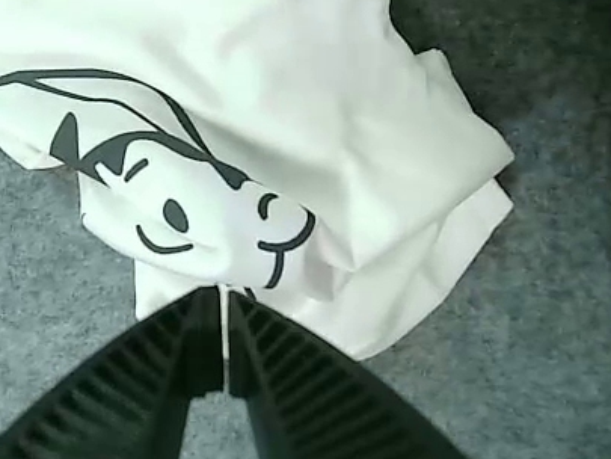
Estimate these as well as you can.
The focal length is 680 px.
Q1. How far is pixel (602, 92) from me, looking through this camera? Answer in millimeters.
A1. 228

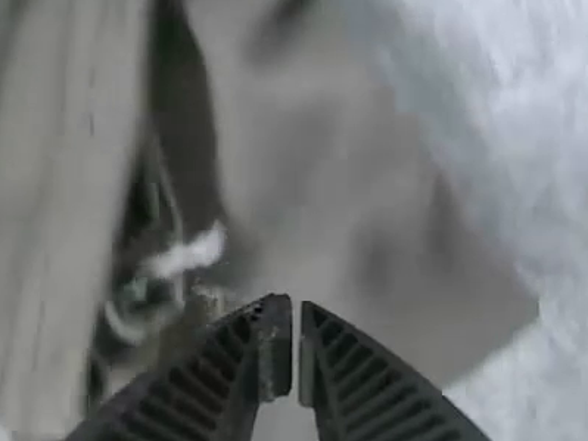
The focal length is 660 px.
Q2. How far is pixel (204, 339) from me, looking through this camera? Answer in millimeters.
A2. 117

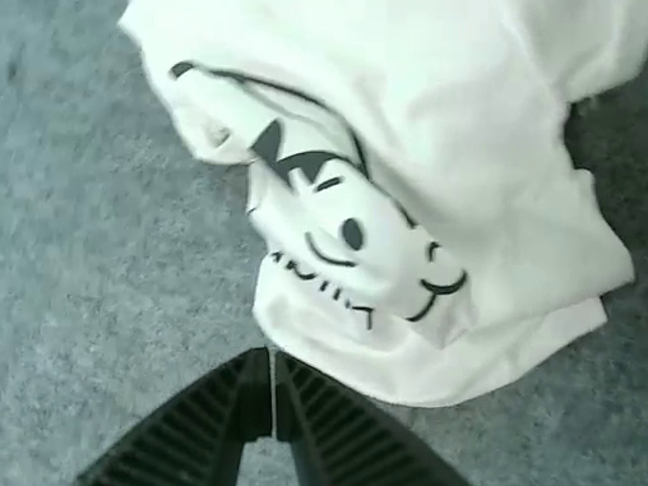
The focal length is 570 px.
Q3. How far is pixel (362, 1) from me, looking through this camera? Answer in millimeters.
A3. 203

